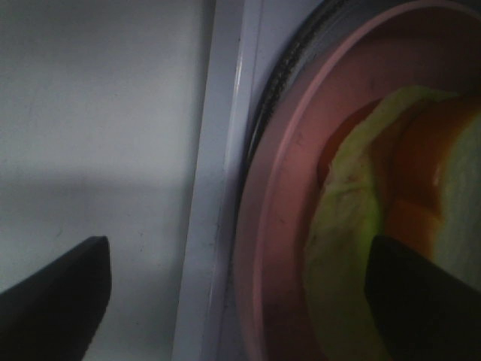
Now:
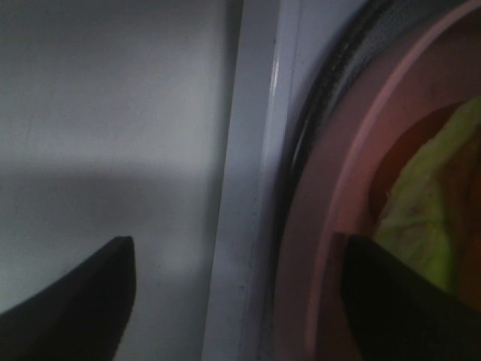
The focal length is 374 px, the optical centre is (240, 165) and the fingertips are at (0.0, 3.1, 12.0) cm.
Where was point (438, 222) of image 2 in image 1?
[368, 188]
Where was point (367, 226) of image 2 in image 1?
[315, 194]
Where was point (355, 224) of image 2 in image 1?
[305, 192]
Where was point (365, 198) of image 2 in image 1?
[314, 170]
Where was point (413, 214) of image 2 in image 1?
[349, 182]
